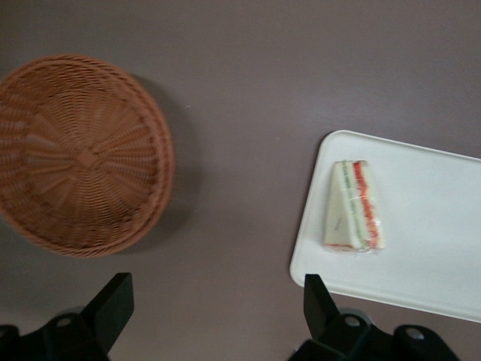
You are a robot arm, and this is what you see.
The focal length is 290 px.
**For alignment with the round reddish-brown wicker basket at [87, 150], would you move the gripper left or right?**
left

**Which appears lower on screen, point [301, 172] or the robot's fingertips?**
the robot's fingertips

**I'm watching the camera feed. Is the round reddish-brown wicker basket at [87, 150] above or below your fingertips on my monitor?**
above

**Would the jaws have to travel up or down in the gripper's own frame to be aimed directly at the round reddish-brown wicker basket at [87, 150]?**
up

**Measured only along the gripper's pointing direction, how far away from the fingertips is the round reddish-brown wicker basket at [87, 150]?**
roughly 30.8 cm

